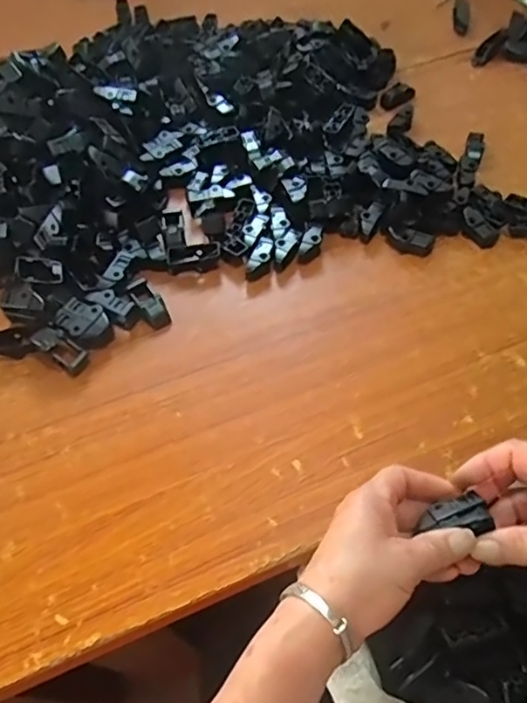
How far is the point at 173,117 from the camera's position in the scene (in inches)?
26.34

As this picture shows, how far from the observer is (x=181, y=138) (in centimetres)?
65.1

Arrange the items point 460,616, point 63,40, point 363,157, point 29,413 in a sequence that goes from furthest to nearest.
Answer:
point 63,40, point 363,157, point 29,413, point 460,616

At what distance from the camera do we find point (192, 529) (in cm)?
42.5

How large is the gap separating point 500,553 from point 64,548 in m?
0.305

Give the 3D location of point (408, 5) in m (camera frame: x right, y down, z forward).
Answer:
(0.209, -0.493, 0.835)

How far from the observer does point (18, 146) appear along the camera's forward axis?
1.885 feet

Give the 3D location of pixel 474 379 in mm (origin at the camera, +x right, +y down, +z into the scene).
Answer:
(180, 24, 481)

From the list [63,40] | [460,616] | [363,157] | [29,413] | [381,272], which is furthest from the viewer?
[63,40]

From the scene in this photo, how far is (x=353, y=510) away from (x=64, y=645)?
218mm

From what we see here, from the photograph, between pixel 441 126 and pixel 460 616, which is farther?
pixel 441 126

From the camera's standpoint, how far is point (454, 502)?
381 mm

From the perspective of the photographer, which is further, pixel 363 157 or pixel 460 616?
pixel 363 157

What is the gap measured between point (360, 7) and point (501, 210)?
0.456 metres

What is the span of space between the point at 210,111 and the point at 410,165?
0.239 meters

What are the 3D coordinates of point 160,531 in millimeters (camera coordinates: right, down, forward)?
(-76, 135, 425)

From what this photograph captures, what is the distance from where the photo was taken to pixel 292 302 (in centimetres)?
54.3

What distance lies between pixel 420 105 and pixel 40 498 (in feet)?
1.959

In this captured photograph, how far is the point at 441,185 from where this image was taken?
0.568 metres

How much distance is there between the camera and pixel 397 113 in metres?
0.664

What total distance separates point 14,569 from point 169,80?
56.2cm

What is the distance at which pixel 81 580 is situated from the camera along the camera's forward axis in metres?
0.408

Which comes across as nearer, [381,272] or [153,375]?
[153,375]
